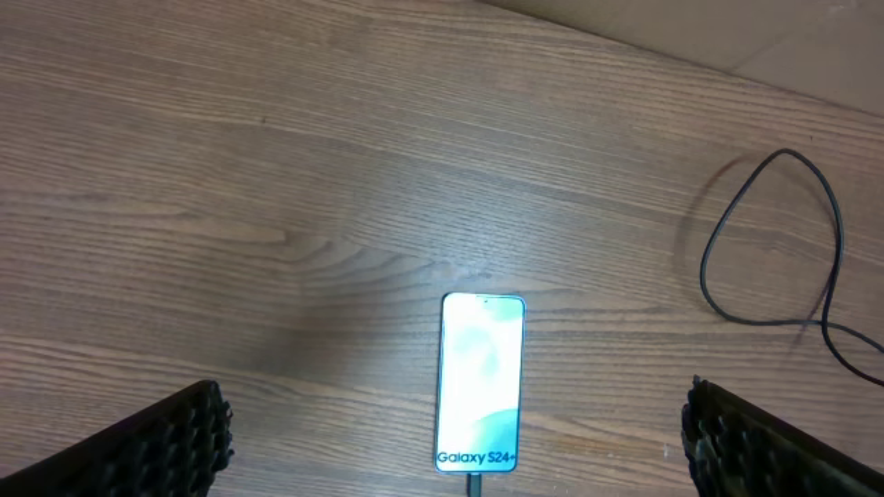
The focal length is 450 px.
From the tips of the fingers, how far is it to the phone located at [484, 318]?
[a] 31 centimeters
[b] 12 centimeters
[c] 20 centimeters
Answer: a
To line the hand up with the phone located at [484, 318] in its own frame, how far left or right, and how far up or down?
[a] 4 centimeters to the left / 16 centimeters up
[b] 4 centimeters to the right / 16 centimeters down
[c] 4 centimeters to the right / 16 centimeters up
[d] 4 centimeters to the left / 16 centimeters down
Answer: b
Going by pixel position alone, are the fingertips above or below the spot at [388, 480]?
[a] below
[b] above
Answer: b
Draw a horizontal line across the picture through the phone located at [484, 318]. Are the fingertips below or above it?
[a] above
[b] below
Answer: b
